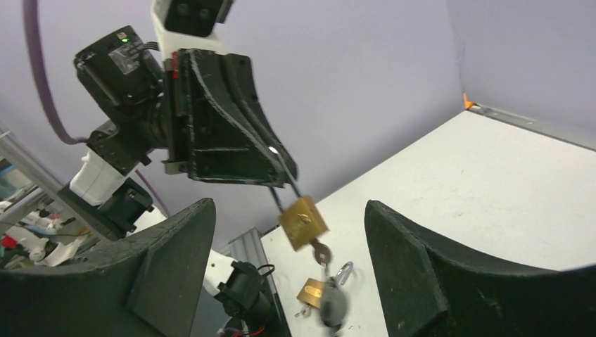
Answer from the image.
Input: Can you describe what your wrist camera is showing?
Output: Beyond my two dark gripper fingers, another robot arm holds up a brass-coloured padlock over a white table, where a second padlock lies.
Input: whether point (238, 304) is farther from the viewer than the padlock @ (303, 221)
True or false?
Output: True
Input: Depth of point (255, 72) from the viewer (m)?
Output: 0.71 m
Input: In the actual world, point (352, 286) is how far from point (290, 172) (m)?
Output: 0.48 m
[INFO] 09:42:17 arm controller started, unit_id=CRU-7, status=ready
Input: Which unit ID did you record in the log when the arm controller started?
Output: The unit ID in the log is CRU-7.
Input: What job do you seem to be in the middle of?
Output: Handling padlocks and keys
Input: From the padlock @ (303, 221), how far is point (50, 255) (m)?
Output: 1.46 m
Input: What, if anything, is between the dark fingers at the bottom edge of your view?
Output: Nothing clearly held
